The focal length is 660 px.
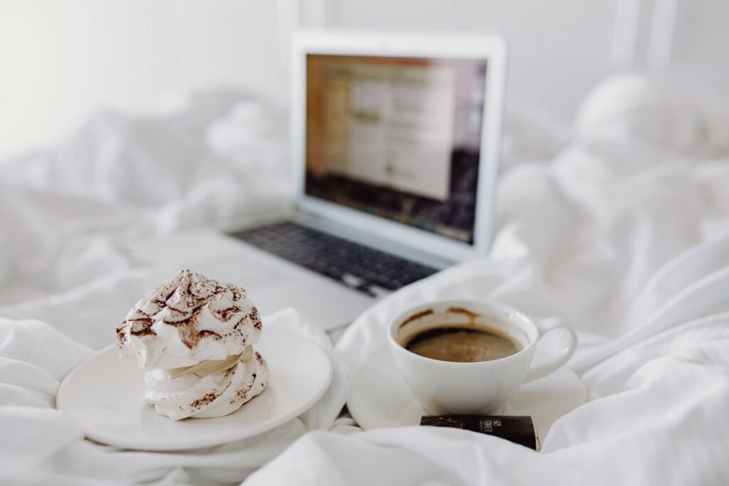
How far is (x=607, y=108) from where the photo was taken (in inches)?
51.1

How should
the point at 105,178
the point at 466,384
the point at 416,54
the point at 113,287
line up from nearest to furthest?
1. the point at 466,384
2. the point at 113,287
3. the point at 416,54
4. the point at 105,178

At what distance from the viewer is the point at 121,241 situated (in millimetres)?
1056

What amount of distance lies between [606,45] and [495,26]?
12.6 inches

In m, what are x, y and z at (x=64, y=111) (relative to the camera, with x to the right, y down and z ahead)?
(-1.38, -0.61, 3.02)

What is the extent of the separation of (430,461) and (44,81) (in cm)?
307

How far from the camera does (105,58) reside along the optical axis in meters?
2.92

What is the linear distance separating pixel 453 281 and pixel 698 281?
24 cm

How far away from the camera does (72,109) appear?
119 inches

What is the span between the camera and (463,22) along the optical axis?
1.95 meters

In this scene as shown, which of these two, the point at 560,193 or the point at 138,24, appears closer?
the point at 560,193

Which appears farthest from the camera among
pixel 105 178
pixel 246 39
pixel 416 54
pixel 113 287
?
pixel 246 39

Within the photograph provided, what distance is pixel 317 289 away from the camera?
0.80 meters

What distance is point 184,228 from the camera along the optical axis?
1.10 m

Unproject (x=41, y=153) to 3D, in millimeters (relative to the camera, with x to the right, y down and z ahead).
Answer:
(-708, -197, 1439)

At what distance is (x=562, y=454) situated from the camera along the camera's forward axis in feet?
1.30

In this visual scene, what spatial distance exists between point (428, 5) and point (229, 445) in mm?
1801

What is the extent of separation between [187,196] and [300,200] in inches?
9.5

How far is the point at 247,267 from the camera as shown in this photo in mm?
908

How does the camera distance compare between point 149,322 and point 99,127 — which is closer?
point 149,322

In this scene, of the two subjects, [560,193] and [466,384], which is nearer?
[466,384]

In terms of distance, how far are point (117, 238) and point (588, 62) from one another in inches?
52.6

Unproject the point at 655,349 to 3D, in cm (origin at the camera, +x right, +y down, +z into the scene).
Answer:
(25, 9, 56)
